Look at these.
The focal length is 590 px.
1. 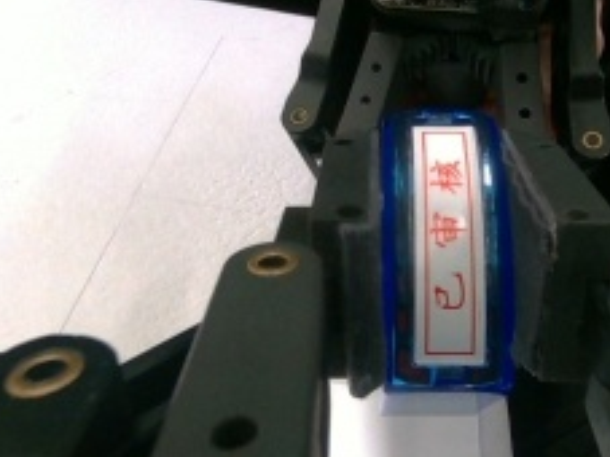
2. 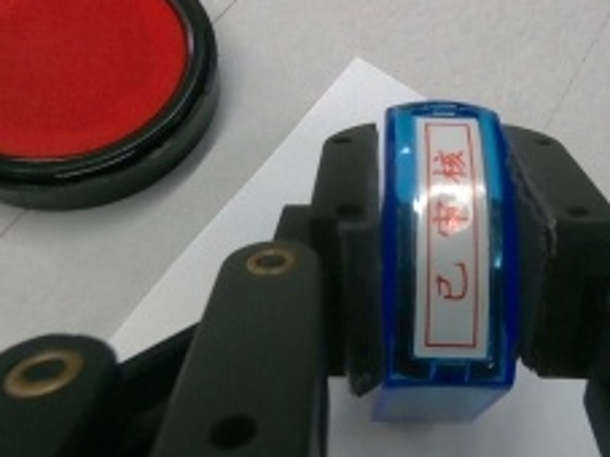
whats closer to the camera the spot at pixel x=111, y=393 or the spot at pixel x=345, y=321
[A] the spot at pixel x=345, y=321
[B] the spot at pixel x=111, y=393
B
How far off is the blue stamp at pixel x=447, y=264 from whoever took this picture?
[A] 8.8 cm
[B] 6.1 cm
A
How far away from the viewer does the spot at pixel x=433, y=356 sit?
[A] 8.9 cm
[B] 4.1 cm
A
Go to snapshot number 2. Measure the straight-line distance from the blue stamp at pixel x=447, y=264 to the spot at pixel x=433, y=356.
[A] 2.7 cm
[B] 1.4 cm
B
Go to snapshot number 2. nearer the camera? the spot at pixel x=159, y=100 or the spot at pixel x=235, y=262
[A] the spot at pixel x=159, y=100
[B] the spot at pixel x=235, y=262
B
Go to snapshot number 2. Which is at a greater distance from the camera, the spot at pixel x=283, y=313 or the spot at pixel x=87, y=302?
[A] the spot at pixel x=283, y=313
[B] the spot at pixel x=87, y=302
B
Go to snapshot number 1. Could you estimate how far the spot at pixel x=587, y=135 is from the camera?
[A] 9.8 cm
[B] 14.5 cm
B
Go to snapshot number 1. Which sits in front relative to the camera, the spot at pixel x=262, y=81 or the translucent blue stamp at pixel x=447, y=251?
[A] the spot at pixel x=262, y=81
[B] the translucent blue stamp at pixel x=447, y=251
B
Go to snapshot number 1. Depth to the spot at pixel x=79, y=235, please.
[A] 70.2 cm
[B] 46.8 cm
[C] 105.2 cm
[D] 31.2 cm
D
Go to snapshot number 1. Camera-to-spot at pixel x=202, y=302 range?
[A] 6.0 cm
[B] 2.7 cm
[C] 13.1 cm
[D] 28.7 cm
D
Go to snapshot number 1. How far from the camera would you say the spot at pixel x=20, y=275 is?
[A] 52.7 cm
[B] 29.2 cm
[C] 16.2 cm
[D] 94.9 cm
B
